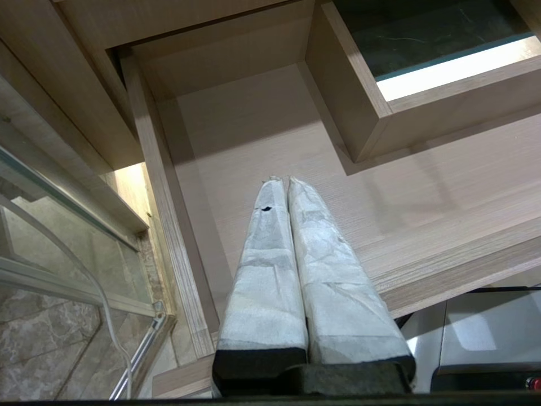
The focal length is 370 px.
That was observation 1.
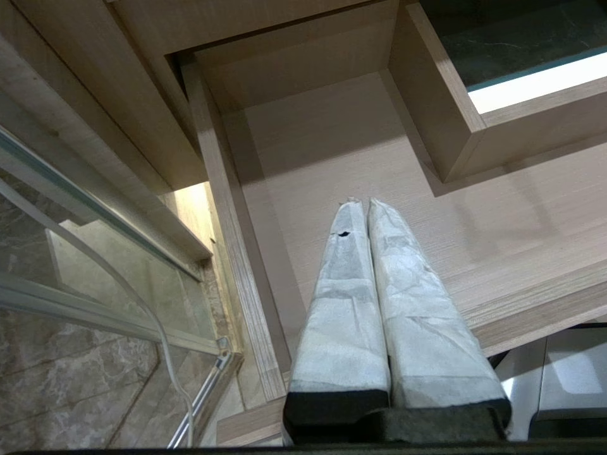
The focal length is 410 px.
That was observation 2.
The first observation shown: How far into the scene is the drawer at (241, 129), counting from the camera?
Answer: 549mm
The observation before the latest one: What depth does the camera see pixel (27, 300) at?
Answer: 680mm
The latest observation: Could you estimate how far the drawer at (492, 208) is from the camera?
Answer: 500mm
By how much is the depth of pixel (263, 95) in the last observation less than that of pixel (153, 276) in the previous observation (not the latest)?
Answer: 123mm
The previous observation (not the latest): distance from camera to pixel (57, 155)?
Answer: 418mm
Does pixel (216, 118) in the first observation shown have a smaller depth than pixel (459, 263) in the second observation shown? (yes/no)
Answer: no
